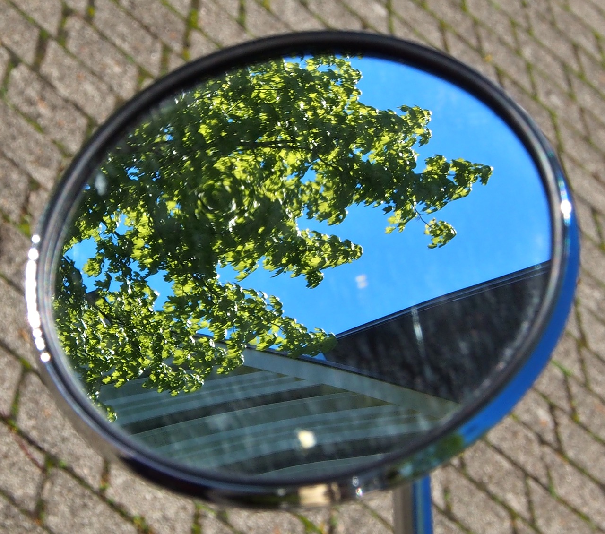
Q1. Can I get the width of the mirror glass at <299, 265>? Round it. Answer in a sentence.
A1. The mirror glass at <299, 265> is approximately 0.11 m in width.

